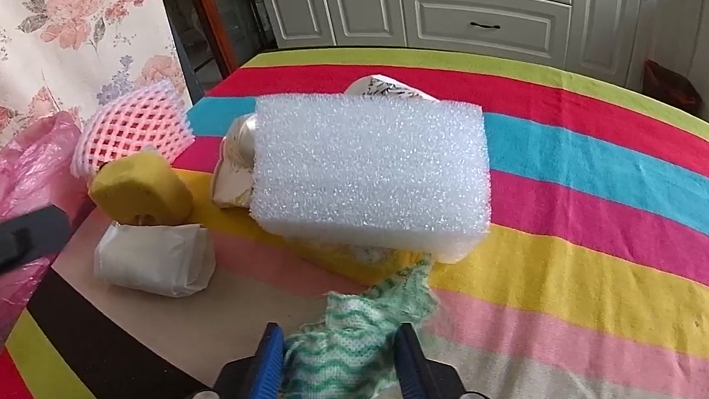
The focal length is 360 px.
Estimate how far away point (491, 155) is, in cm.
20.5
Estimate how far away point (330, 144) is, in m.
0.119
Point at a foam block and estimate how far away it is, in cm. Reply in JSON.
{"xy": [351, 170], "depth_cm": 11.6}
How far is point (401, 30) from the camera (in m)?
1.395
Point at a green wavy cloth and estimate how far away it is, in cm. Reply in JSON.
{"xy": [341, 356], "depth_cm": 10.9}
